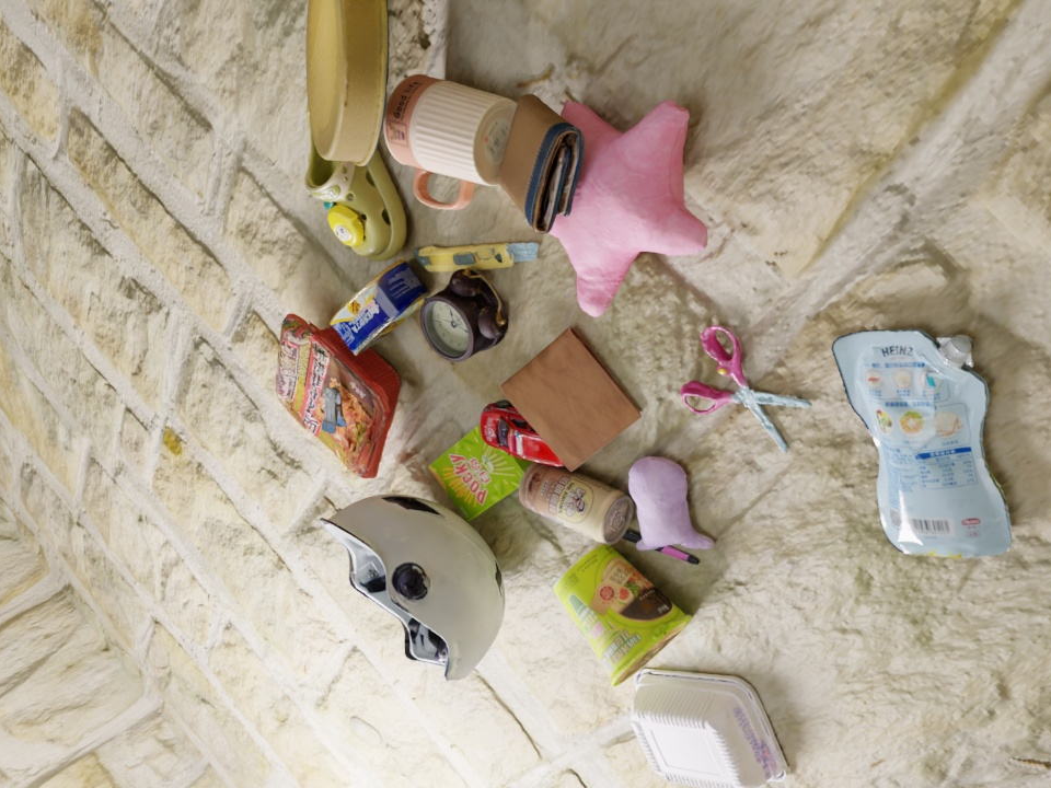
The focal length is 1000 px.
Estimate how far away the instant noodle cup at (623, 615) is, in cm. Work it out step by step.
Edges: (572, 565), (656, 654)
Physical span across the line of sight ≈ 13.2 cm
Span in pixels = sqrt((656 - 572)^2 + (654 - 565)^2) = 122 px
Depth = focal length * physical span / span in pixels = 1000 * 13.2 / 122 = 108.2 cm
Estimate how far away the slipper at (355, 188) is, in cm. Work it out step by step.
Edges: (310, 129), (376, 260)
Physical span across the line of sight ≈ 15.5 cm
Span in pixels = sqrt((376 - 310)^2 + (260 - 129)^2) = 147 px
Depth = focal length * physical span / span in pixels = 1000 * 15.5 / 147 = 105.4 cm
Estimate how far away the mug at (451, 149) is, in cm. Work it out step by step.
Edges: (457, 83), (426, 205)
Physical span across the line of sight ≈ 11.6 cm
Span in pixels = sqrt((457 - 426)^2 + (205 - 83)^2) = 126 px
Depth = focal length * physical span / span in pixels = 1000 * 11.6 / 126 = 92.1 cm
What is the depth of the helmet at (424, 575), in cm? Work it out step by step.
Edges: (346, 506), (474, 669)
Physical span across the line of sight ≈ 25.4 cm
Span in pixels = sqrt((474 - 346)^2 + (669 - 506)^2) = 207 px
Depth = focal length * physical span / span in pixels = 1000 * 25.4 / 207 = 122.7 cm
